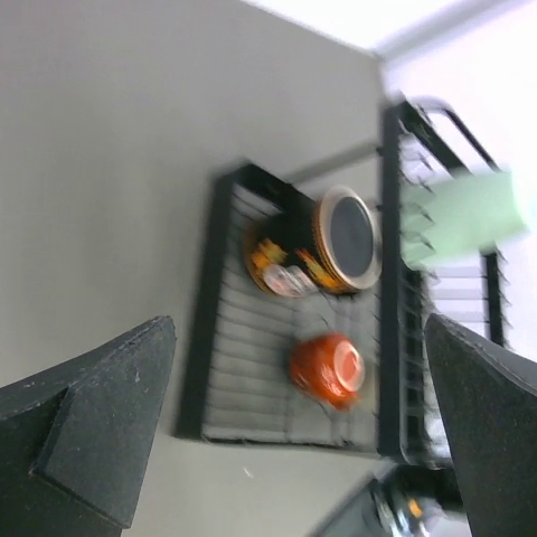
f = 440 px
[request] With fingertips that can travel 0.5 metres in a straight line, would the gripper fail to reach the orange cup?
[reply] no
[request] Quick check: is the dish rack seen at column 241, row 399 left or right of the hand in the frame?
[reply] left
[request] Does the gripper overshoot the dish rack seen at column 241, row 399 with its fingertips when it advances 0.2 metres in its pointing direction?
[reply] yes
